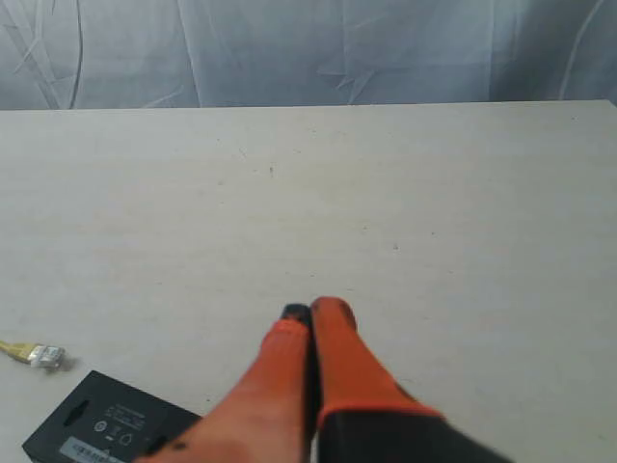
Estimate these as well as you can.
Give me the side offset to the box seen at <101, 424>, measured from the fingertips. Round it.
For the box seen at <101, 424>: 12 cm to the left.
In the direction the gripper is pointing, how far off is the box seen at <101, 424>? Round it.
Roughly 11 cm.
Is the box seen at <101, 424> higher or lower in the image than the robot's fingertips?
In the image, the box seen at <101, 424> appears lower than the robot's fingertips.
